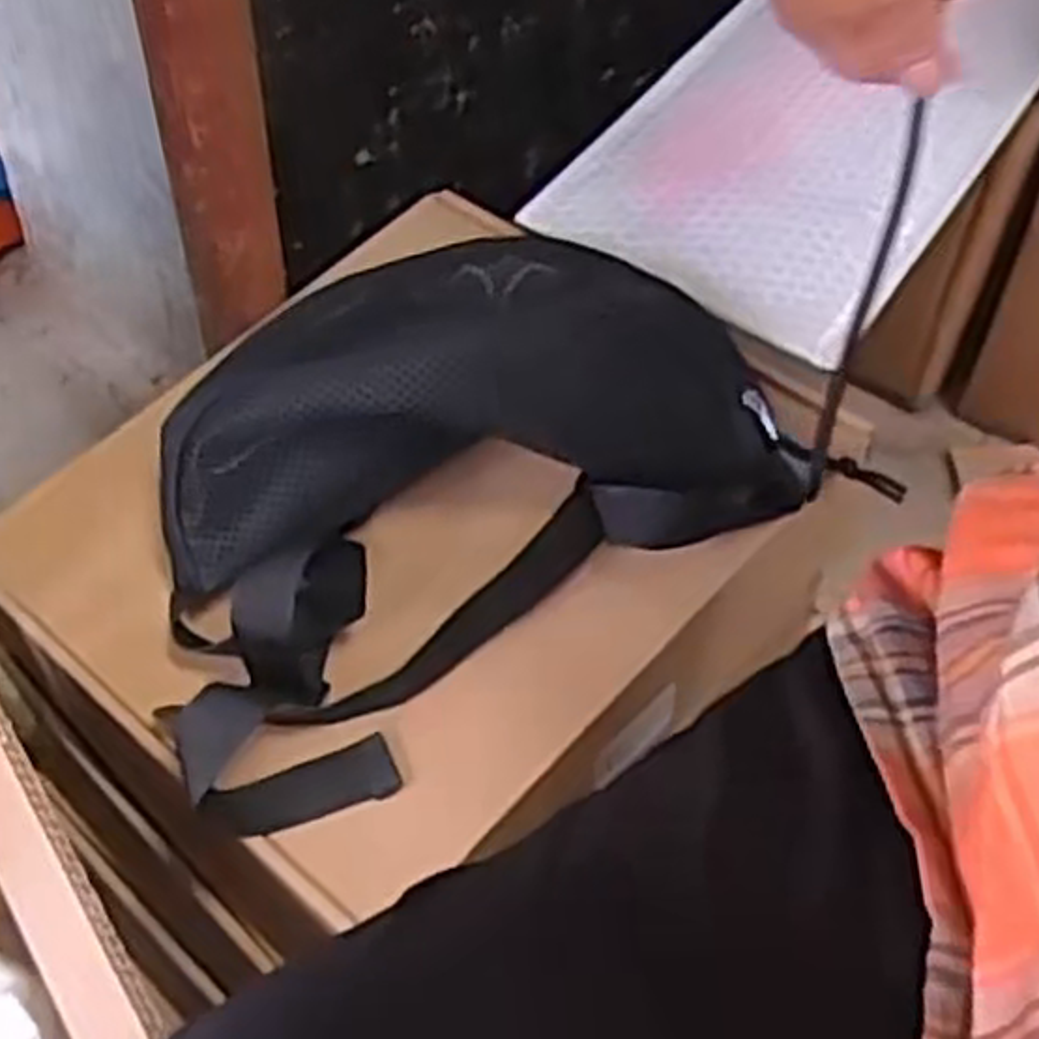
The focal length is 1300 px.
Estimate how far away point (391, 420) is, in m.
0.492
